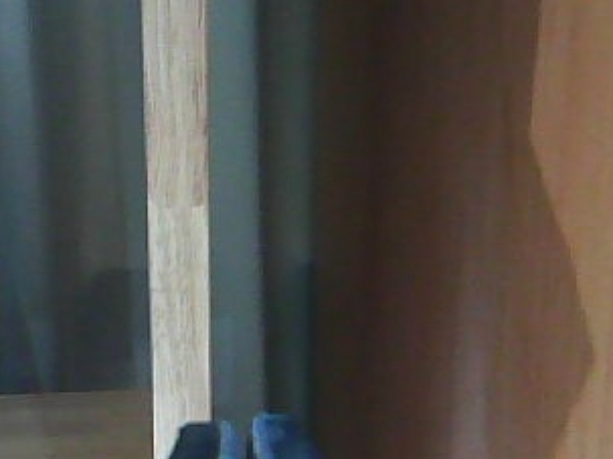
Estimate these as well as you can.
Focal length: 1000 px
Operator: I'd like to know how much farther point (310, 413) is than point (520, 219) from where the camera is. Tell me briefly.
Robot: Estimated 388 millimeters.
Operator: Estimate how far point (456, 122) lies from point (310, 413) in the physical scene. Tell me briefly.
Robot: Straight line: 388 millimeters.
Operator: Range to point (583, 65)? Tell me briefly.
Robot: Depth: 336 millimeters.
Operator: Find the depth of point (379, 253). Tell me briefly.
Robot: Approximately 567 millimeters.
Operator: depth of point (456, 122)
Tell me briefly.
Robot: Maybe 436 millimeters.
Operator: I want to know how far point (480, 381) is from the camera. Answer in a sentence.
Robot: It's roughly 429 millimeters from the lens.
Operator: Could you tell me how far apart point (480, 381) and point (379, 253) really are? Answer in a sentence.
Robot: They're about 150 millimeters apart.
